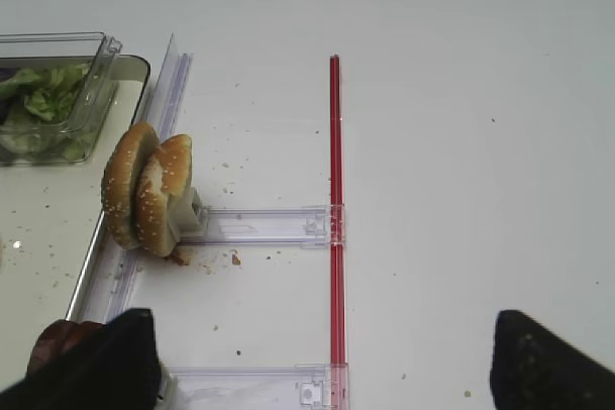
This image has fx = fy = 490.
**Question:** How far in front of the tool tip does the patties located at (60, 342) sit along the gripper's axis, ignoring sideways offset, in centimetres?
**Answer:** roughly 13.5 cm

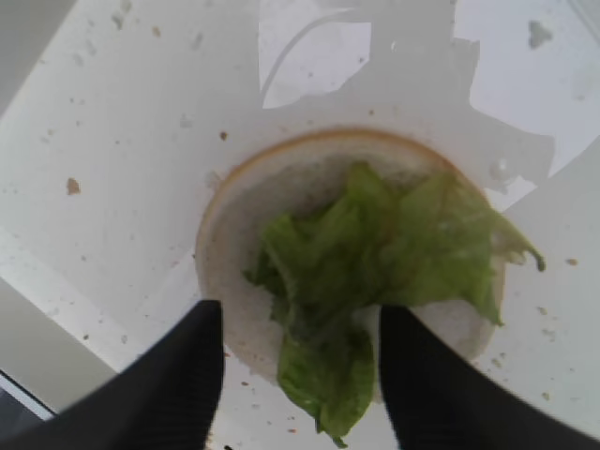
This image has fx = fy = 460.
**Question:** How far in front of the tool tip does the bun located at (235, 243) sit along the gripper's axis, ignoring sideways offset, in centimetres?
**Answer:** roughly 3.0 cm

